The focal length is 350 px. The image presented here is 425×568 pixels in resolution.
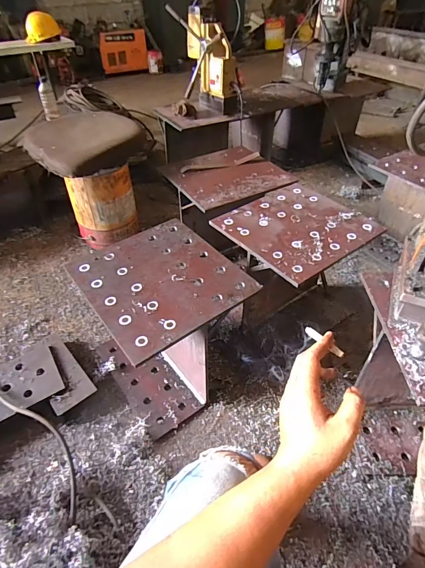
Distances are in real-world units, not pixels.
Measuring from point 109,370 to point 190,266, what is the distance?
1.566ft

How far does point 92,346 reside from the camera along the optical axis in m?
1.282

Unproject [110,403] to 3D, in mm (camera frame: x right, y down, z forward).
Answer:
(-325, 382, 1120)

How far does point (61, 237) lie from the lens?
183.4cm

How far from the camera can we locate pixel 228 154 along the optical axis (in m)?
1.579

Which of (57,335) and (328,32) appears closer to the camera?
(57,335)

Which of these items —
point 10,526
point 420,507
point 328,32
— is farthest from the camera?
point 328,32

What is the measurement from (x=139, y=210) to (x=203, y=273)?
1402 millimetres

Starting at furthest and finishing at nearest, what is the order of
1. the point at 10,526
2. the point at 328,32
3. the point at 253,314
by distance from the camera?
the point at 328,32 → the point at 253,314 → the point at 10,526

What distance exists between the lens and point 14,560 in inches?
27.78

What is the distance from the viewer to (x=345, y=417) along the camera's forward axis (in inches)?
14.84

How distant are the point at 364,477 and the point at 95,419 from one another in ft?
2.585

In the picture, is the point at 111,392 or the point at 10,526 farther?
the point at 111,392

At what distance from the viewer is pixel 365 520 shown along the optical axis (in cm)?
87.9

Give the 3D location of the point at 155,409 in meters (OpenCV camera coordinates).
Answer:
(-0.178, 0.389, 1.090)

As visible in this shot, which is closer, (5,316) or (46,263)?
(5,316)

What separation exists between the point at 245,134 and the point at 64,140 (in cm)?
129.6

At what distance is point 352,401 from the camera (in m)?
0.388

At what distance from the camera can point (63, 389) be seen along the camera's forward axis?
107.3 cm

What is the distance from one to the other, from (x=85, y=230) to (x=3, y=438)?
93.8 cm

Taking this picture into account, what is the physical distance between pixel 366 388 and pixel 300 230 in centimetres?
49.9

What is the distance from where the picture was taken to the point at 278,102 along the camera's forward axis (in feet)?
7.249

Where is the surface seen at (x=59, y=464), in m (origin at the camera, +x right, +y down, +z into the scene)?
(-0.418, 0.493, 0.960)
